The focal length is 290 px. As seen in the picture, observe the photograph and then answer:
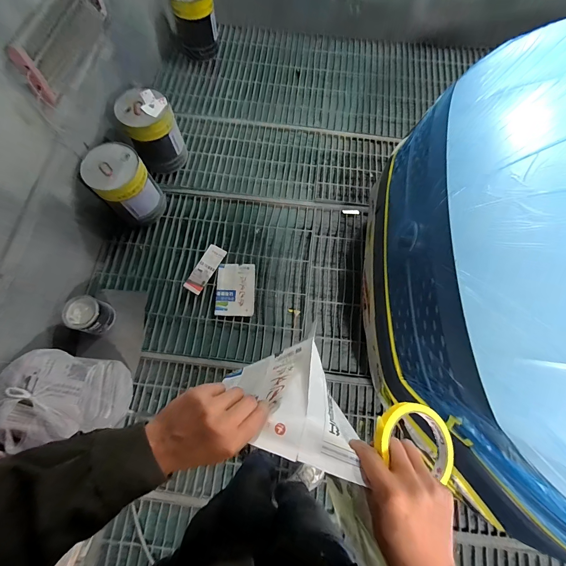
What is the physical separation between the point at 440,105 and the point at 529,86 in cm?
23.9

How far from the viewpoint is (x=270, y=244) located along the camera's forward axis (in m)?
1.643

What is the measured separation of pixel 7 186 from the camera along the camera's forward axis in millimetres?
1057

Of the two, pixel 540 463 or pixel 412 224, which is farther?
pixel 412 224

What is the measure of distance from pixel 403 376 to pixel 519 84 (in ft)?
3.000

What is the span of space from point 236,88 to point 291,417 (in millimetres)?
2147

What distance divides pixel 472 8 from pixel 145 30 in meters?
1.951

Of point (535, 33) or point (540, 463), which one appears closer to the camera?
point (540, 463)

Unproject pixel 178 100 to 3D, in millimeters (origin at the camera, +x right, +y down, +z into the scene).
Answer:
(-664, -1154, 1829)

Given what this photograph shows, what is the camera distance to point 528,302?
68.2 cm

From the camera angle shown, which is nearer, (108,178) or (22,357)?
(22,357)

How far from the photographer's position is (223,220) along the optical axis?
1647mm

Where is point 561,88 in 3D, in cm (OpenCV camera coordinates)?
(74.9, -52.5, 77.8)

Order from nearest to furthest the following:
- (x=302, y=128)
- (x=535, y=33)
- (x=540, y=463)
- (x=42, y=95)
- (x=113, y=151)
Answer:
(x=540, y=463) → (x=535, y=33) → (x=42, y=95) → (x=113, y=151) → (x=302, y=128)

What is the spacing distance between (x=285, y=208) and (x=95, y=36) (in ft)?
3.710

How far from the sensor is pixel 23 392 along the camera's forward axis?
3.458 feet

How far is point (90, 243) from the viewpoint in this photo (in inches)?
59.40

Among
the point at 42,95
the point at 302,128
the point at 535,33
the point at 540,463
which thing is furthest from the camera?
the point at 302,128

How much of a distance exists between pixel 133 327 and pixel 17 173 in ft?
2.545

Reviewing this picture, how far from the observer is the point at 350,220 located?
1.615 metres

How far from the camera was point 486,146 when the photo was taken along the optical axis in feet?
2.666

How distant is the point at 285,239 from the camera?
5.366 feet

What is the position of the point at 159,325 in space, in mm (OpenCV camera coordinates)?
(-631, 217, 1470)
